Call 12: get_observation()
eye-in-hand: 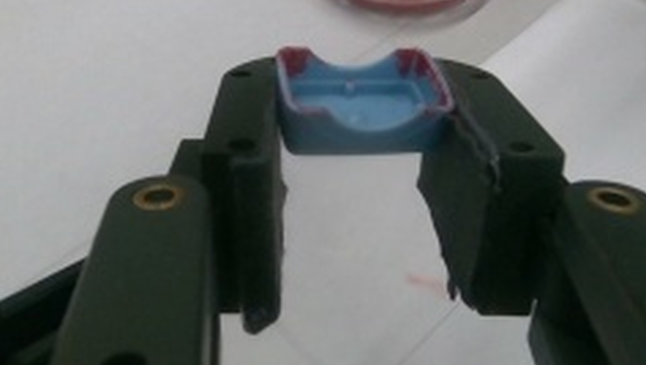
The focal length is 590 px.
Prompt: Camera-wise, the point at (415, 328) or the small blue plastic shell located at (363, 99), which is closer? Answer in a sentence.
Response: Comparing the point at (415, 328) with the small blue plastic shell located at (363, 99), the nearer to the camera is the small blue plastic shell located at (363, 99).

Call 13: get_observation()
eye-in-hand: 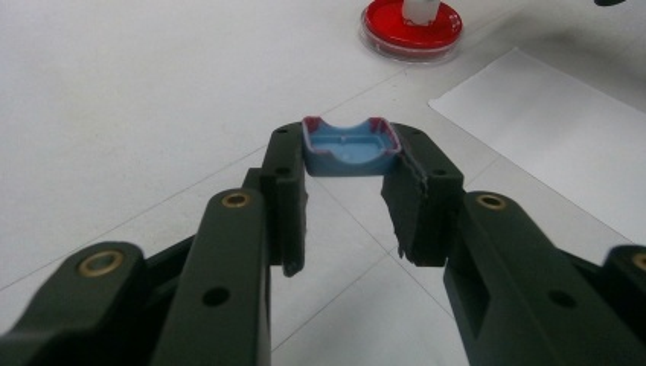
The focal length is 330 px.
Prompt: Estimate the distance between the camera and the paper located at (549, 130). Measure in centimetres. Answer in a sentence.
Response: Seen from the camera, the paper located at (549, 130) lies at a depth of 21.0 cm.

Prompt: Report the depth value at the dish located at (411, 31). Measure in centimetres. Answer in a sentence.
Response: The z-distance from the camera to the dish located at (411, 31) is 25.0 cm.

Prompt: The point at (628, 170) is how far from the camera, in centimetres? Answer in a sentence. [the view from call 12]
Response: The depth of the point at (628, 170) is 20.1 cm.

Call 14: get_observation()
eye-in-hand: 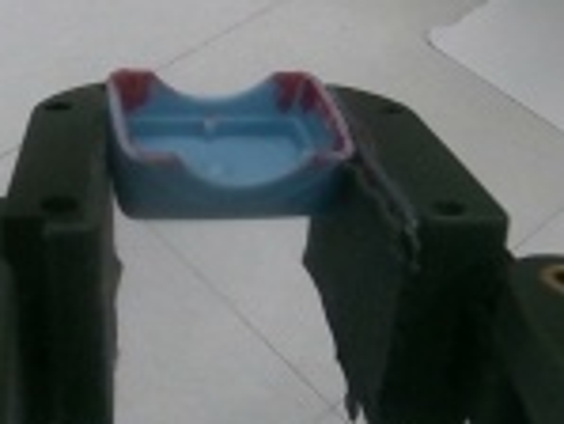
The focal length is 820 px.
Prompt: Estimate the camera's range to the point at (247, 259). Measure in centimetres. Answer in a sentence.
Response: The depth at the point at (247, 259) is 17.8 cm.

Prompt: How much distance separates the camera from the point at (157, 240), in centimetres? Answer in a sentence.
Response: The depth at the point at (157, 240) is 17.8 cm.

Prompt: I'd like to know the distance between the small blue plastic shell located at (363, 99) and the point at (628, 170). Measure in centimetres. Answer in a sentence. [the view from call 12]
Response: Between the small blue plastic shell located at (363, 99) and the point at (628, 170), the distance is 15.1 cm.

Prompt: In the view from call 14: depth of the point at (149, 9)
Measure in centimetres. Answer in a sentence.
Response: The depth at the point at (149, 9) is 22.3 cm.

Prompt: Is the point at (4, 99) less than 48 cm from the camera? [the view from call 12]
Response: yes

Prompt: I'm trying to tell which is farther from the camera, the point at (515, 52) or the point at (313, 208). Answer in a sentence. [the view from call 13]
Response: From the camera's viewpoint, the farther of the point at (515, 52) and the point at (313, 208) is the point at (515, 52).

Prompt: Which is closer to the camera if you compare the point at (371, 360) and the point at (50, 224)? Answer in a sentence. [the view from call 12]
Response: Looking at the point at (371, 360) and the point at (50, 224), what sits nearer the lens is the point at (371, 360).

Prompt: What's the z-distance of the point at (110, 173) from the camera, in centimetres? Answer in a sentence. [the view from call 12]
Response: In camera coordinates, the point at (110, 173) has a depth of 20.0 cm.

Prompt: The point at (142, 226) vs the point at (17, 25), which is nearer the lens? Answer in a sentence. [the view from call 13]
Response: Weighing the point at (142, 226) against the point at (17, 25) for camera distance, the nearer is the point at (142, 226).

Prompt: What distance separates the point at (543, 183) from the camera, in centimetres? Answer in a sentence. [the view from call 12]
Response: The point at (543, 183) lies at roughly 6.5 cm from the camera.

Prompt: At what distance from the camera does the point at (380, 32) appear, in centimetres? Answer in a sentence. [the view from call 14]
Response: Relative to the camera, the point at (380, 32) sits at a depth of 23.0 cm.

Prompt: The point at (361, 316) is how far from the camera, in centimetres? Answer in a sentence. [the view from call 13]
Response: Relative to the camera, the point at (361, 316) sits at a depth of 14.0 cm.

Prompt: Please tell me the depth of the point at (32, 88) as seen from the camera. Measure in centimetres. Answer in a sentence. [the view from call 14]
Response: The estimated depth of the point at (32, 88) from the camera is 19.9 cm.

